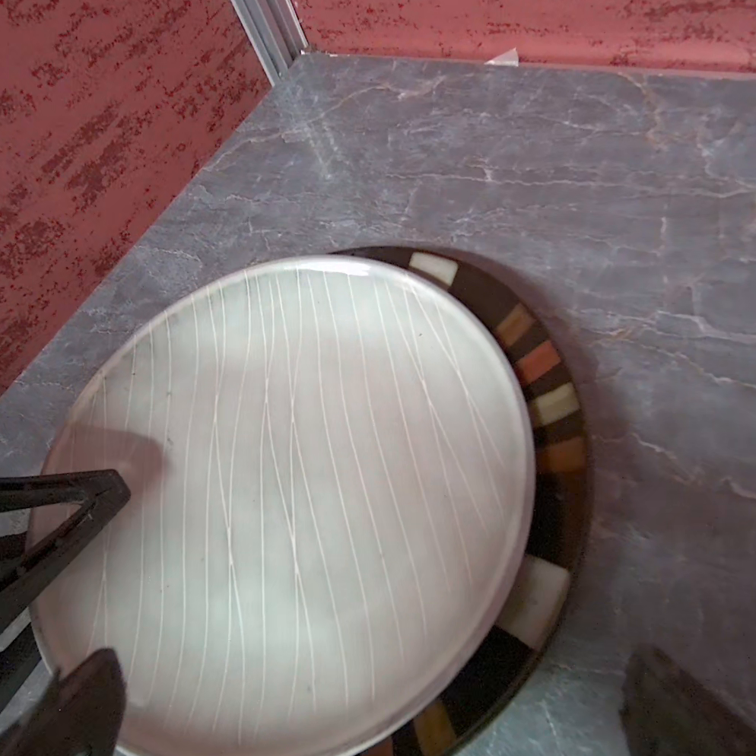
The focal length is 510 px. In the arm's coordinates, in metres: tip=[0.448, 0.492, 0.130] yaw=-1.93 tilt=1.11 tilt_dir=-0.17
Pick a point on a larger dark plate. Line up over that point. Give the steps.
Larger dark plate: pixel (554, 427)
Spot straight below the gripper: (461, 722)
Error right in the picture ≈ 0.044 m
Error up in the picture ≈ 0.089 m
Picture right, in the arm's axes = (cos(yaw), sin(yaw)) = (cos(-1.93), sin(-1.93)) = (-0.352, -0.936)
Picture up, in the arm's axes = (-sin(yaw), cos(yaw)) = (0.936, -0.352)
Move = error right * picture right + error up * picture up = 0.044 * (-0.352, -0.936) + 0.089 * (0.936, -0.352) = (0.068, -0.073) m
Goal = tip + move = (0.448, 0.492) + (0.068, -0.073) = (0.516, 0.419) m
Distance to move = sqrt(0.068^2 + (-0.073)^2) = 0.100 m
Lined up already (within 0.02 m)? 0.100 >= 0.02, so no
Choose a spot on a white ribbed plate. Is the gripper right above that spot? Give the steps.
White ribbed plate: pixel (291, 514)
Spot straight below the gripper: (461, 722)
Error right in the picture ≈ -0.065 m
Error up in the picture ≈ 0.072 m
Picture right, in the arm's axes = (cos(yaw), sin(yaw)) = (cos(-1.93), sin(-1.93)) = (-0.352, -0.936)
Picture up, in the arm's axes = (-sin(yaw), cos(yaw)) = (0.936, -0.352)
Move = error right * picture right + error up * picture up = -0.065 * (-0.352, -0.936) + 0.072 * (0.936, -0.352) = (0.090, 0.035) m
Goal = tip + move = (0.448, 0.492) + (0.090, 0.035) = (0.538, 0.527) m
Distance to move = sqrt(0.090^2 + 0.035^2) = 0.097 m
Lined up (within 0.02 m)? 0.097 >= 0.02, so no
